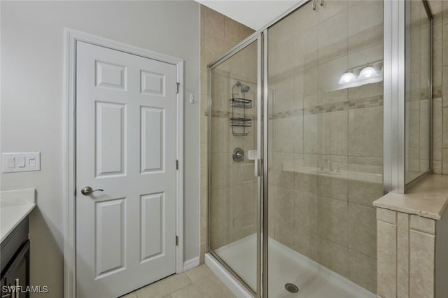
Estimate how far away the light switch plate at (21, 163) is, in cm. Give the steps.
Endpoints: (1, 163), (40, 161)
Real span ≈ 26.1 cm
Apparent span = √((40 − 1)² + (163 − 161)²) = 39 px
Focal length ≈ 190 px
Distance from the camera = focal length × real span / apparent span = 190 × 26.1 / 39 = 127.2 cm
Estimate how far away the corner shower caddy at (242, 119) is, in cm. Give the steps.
Endpoints: (241, 97), (240, 136)
Real span ≈ 35.0 cm
Apparent span = √((241 − 240)² + (136 − 97)²) = 39 px
Distance from the camera = focal length × real span / apparent span = 190 × 35.0 / 39 = 170.5 cm
